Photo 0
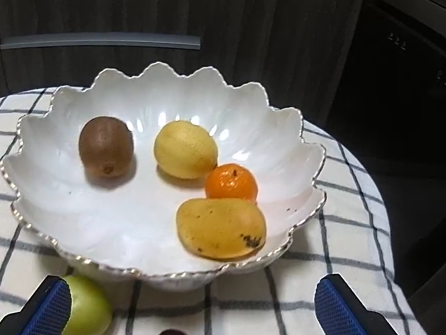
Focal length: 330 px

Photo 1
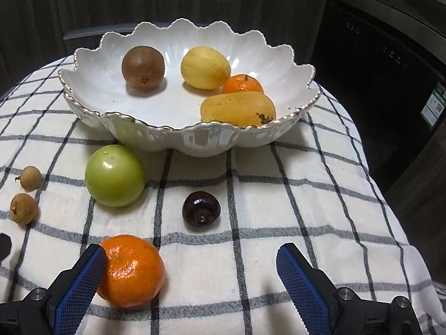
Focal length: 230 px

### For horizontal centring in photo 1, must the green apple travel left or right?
Right

